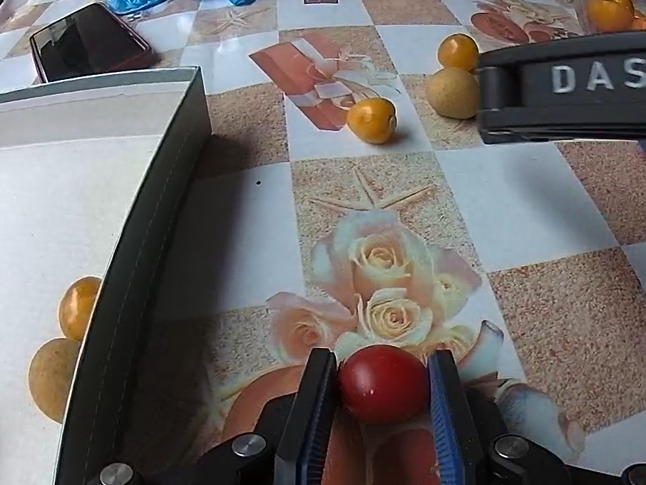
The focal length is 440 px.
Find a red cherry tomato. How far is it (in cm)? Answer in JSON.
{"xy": [383, 384], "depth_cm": 10.9}
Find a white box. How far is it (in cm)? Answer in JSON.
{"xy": [21, 220], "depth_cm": 14.9}
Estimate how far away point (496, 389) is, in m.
0.129
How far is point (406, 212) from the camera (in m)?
0.168
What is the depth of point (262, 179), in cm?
17.3
